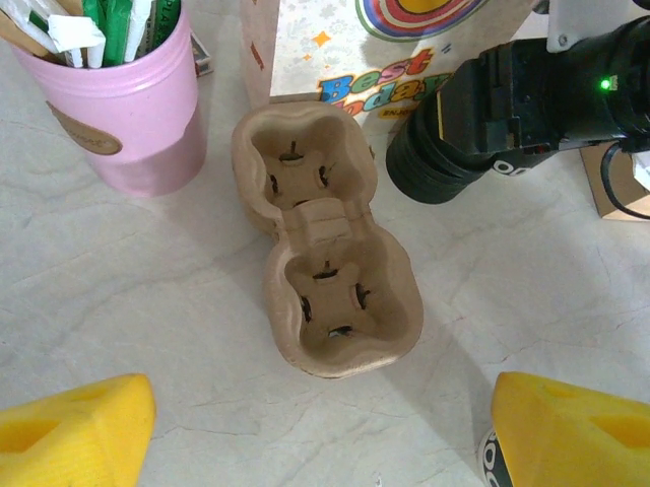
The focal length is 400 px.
By my estimate, the brown moulded-pulp two-cup carrier at (x=325, y=274) is 32 centimetres from the camera.
The distance from the camera to pixel (x=79, y=376) is 30 centimetres.
The z-distance from the camera to pixel (x=30, y=372) is 30 centimetres.
The nearer to the camera, of pixel (x=62, y=137) and pixel (x=171, y=447), is pixel (x=171, y=447).
The camera is separated from pixel (x=170, y=209) by 36 centimetres.
The Euclidean distance from pixel (x=170, y=209) to the brown moulded-pulp two-cup carrier at (x=325, y=274) measures 16 centimetres.
Measured point to point, pixel (x=62, y=137) and pixel (x=320, y=120) are 24 centimetres apart.
